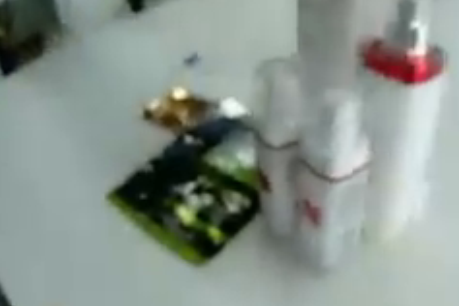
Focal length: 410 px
The camera sees the small white bottle located at (334, 153) at a depth of 19.5cm.
Edge to edge, the small white bottle located at (334, 153) spans 3.6cm.
